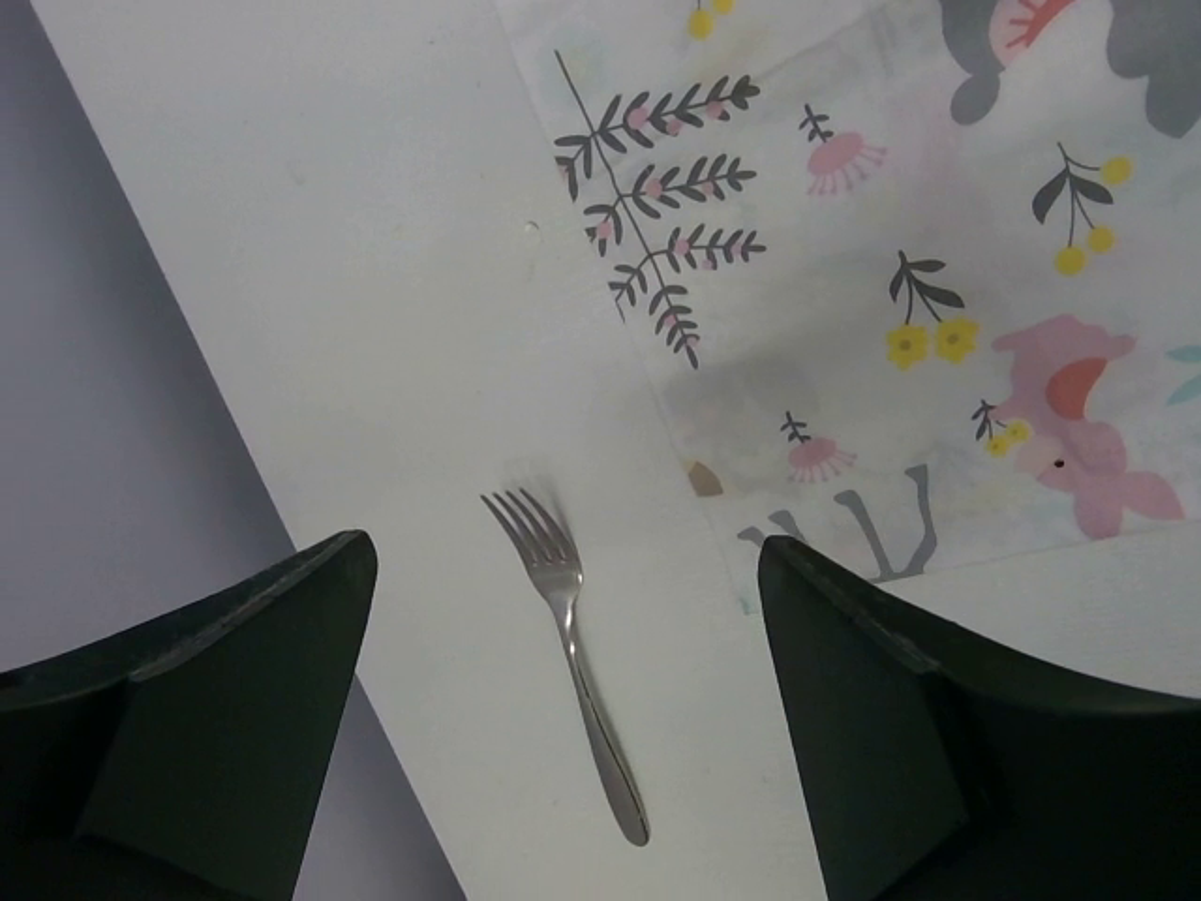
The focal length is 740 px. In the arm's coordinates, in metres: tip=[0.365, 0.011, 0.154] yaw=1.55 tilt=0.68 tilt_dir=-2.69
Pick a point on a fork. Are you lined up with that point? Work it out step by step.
Fork: pixel (567, 648)
Where the gripper would land, going straight down: (707, 410)
Error right in the picture ≈ -0.059 m
Error up in the picture ≈ -0.115 m
Picture right, in the arm's axes = (cos(yaw), sin(yaw)) = (cos(1.55), sin(1.55)) = (0.021, 1.000)
Picture up, in the arm's axes = (-sin(yaw), cos(yaw)) = (-1.000, 0.021)
Move = error right × picture right + error up × picture up = -0.059 × (0.021, 1.000) + (-0.115) × (-1.000, 0.021) = (0.114, -0.061) m
New position = tip + move = (0.365, 0.011) + (0.114, -0.061) = (0.479, -0.050) m
Distance to move = √(0.114² + (-0.061)²) = 0.129 m
Lined up (within 0.02 m)? 0.129 ≥ 0.02, so no
